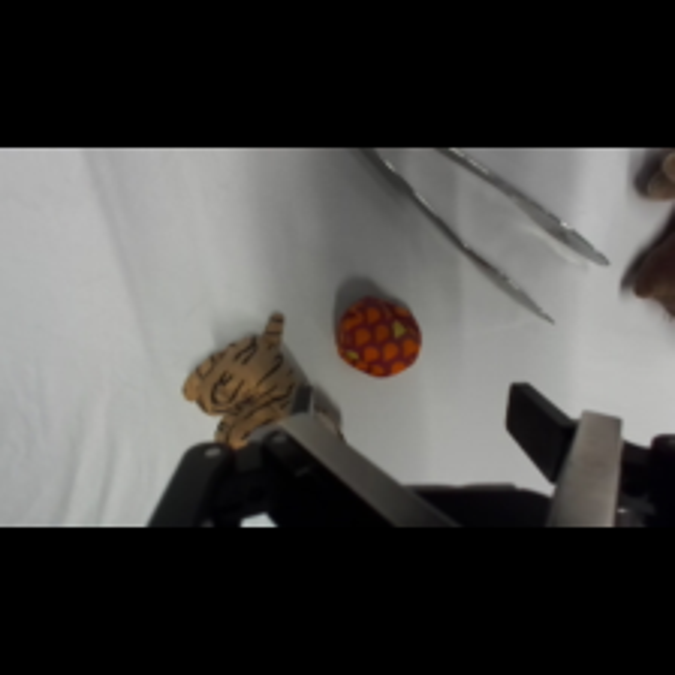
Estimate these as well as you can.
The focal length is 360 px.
Operator: Quick one: depth of the ball in metres?
Robot: 0.27 metres
Operator: For my lab report, what is the width of the ball in metres?
Robot: 0.06 metres
